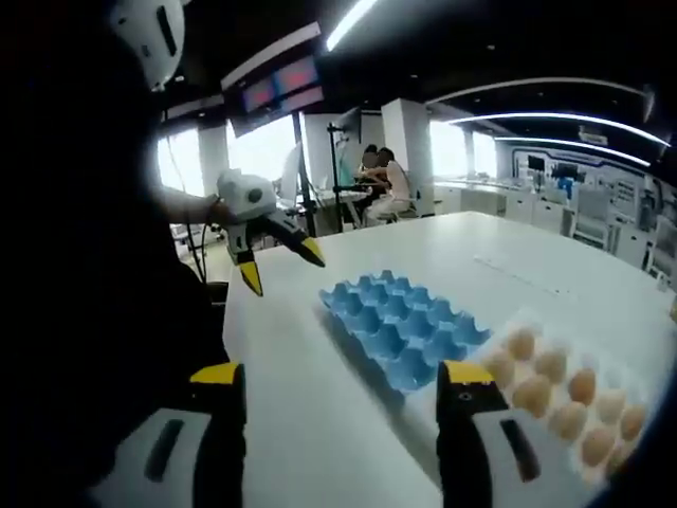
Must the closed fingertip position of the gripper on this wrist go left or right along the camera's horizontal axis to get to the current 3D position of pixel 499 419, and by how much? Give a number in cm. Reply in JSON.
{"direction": "right", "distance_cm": 4.5}

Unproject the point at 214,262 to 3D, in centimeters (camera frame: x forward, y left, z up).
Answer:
(303.7, 196.1, -3.7)

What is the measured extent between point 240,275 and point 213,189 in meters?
4.115

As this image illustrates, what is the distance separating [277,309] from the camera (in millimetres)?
378

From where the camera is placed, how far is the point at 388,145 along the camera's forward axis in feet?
13.291

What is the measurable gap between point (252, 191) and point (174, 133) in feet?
15.729

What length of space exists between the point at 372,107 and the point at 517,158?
3.827m

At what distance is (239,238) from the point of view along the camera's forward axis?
343mm

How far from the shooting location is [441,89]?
3021 mm

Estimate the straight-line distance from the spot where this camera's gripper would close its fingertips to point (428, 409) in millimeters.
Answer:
96

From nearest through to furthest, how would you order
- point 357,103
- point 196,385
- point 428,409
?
point 196,385, point 428,409, point 357,103

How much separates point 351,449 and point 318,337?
0.568ft

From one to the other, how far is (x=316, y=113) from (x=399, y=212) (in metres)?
3.132

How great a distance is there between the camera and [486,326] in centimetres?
26.5

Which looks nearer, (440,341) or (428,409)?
(428,409)

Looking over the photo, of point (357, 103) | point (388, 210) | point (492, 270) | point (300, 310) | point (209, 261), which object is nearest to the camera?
point (300, 310)

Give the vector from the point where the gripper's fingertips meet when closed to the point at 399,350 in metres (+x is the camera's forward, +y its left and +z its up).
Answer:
(0.103, -0.054, -0.047)

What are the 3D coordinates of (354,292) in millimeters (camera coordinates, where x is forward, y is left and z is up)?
(335, -21, -49)

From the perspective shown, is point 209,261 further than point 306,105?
Yes

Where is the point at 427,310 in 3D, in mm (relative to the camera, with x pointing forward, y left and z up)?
(283, -118, -68)

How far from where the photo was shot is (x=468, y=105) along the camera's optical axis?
131.91 inches

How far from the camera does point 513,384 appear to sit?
0.132m

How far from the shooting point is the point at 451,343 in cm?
22.0

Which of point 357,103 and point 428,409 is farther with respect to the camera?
point 357,103

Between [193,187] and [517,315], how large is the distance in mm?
4771

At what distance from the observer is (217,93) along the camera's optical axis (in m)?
2.520

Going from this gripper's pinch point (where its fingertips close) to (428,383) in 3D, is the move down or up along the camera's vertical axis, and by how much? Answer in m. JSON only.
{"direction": "down", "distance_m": 0.061}
